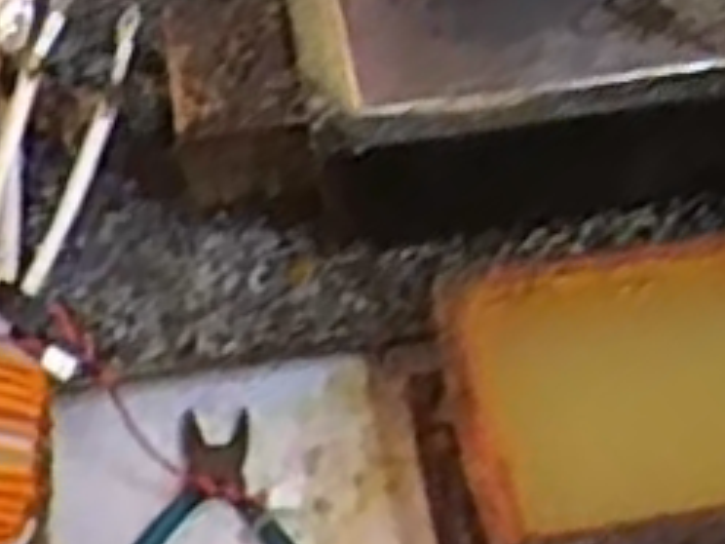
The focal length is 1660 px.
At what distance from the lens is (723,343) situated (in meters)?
0.737

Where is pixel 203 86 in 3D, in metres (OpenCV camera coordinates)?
(-0.073, -0.085, 0.764)

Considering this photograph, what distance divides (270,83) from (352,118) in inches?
2.00

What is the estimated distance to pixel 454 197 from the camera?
78.0cm

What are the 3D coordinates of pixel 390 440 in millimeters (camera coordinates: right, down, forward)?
(12, 73, 731)

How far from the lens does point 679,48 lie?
0.762m

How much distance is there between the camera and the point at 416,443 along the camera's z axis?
72.8cm

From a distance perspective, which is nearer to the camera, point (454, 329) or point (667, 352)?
point (454, 329)

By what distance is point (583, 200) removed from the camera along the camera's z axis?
80.4 cm

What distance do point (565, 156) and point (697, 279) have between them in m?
0.089

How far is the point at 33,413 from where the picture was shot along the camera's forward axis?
674 millimetres

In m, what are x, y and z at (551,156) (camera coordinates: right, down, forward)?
(0.087, -0.053, 0.762)

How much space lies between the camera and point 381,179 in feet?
2.495

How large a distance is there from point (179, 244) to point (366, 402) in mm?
125

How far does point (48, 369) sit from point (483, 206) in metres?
0.225

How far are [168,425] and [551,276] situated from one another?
0.586ft

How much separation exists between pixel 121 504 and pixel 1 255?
0.388ft

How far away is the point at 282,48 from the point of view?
2.539ft

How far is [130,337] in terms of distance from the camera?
766mm
